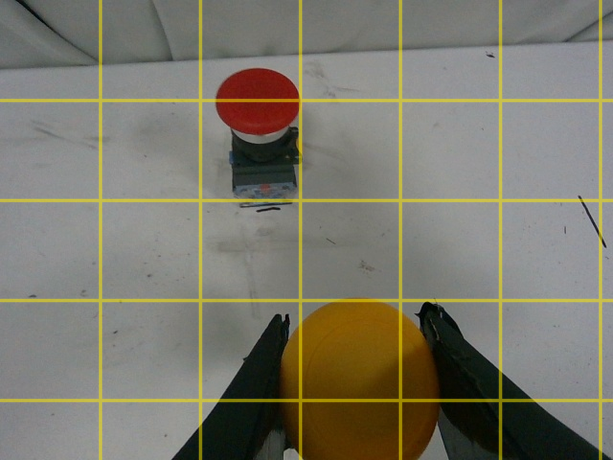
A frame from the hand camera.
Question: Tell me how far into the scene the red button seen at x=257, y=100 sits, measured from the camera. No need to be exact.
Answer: 17 cm

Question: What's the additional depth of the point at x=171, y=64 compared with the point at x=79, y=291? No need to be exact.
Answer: 7 cm

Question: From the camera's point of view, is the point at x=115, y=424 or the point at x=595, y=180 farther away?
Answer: the point at x=595, y=180

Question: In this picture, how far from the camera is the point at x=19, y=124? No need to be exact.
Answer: 25 cm

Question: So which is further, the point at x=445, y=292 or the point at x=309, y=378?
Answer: the point at x=445, y=292

